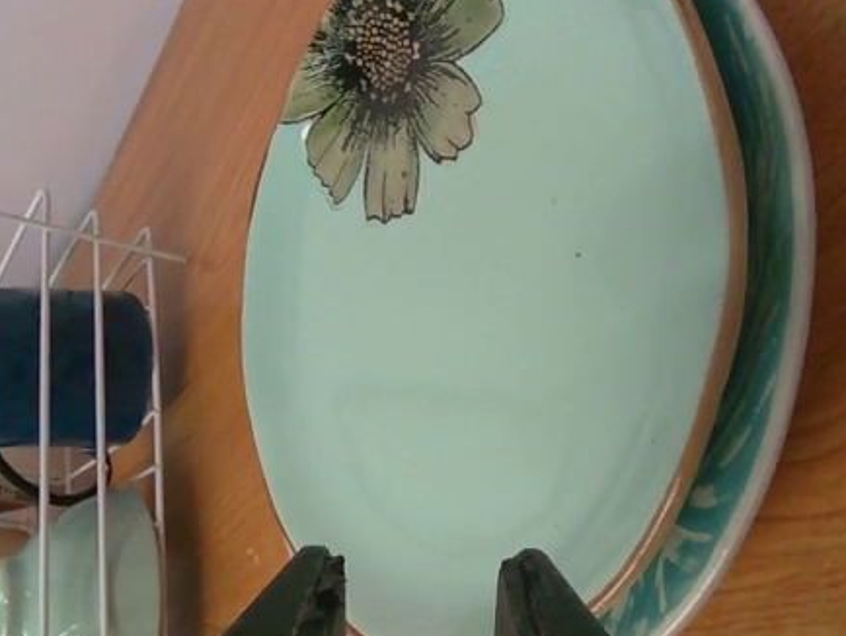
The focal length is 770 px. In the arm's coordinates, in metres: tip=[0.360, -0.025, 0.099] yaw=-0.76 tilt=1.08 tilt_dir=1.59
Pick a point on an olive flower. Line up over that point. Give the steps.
Olive flower: at (383, 53)
Where the gripper would land: (723, 545)
Error right in the picture ≈ -0.101 m
Error up in the picture ≈ 0.140 m
Picture right, in the arm's axes = (cos(yaw), sin(yaw)) = (cos(-0.76), sin(-0.76)) = (0.725, -0.689)
Picture up, in the arm's axes = (-sin(yaw), cos(yaw)) = (0.689, 0.725)
Move = error right · picture right + error up · picture up = -0.101 · (0.725, -0.689) + 0.140 · (0.689, 0.725) = (0.023, 0.171) m
New position = tip + move = (0.360, -0.025) + (0.023, 0.171) = (0.383, 0.146) m
Distance to move = √(0.023² + 0.171²) = 0.173 m
Lined up already (within 0.02 m)? 0.173 ≥ 0.02, so no
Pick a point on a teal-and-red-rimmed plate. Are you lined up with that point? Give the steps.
Teal-and-red-rimmed plate: at (763, 225)
Where the gripper would land: (723, 545)
Error right in the picture ≈ 0.013 m
Error up in the picture ≈ 0.054 m
Picture right, in the arm's axes = (cos(yaw), sin(yaw)) = (cos(-0.76), sin(-0.76)) = (0.725, -0.689)
Picture up, in the arm's axes = (-sin(yaw), cos(yaw)) = (0.689, 0.725)
Move = error right · picture right + error up · picture up = 0.013 · (0.725, -0.689) + 0.054 · (0.689, 0.725) = (0.047, 0.030) m
New position = tip + move = (0.360, -0.025) + (0.047, 0.030) = (0.407, 0.005) m
Distance to move = √(0.047² + 0.030²) = 0.056 m
Lined up (within 0.02 m)? 0.056 ≥ 0.02, so no
